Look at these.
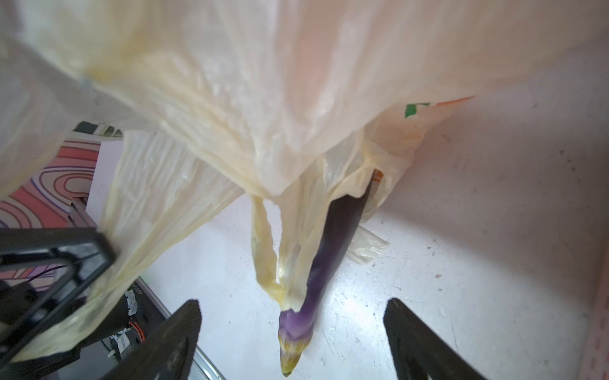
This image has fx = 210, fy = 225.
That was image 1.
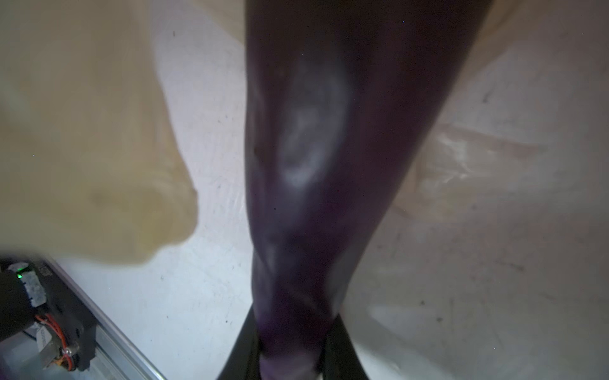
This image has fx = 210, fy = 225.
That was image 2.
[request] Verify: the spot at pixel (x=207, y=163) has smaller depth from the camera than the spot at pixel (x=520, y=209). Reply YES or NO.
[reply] NO
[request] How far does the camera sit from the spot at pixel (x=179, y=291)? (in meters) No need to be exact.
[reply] approximately 0.14 m
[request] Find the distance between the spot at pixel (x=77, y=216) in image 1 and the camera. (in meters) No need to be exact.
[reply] approximately 0.47 m
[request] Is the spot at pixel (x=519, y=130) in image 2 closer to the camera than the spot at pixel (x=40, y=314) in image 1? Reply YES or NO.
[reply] YES
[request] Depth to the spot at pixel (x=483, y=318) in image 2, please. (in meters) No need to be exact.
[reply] approximately 0.07 m
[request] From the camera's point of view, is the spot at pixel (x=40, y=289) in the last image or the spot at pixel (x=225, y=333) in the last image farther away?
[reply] the spot at pixel (x=40, y=289) in the last image
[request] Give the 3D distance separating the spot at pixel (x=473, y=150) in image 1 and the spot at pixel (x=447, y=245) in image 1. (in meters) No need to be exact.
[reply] approximately 0.07 m
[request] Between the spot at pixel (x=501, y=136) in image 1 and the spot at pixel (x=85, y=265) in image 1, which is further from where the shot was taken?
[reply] the spot at pixel (x=501, y=136) in image 1
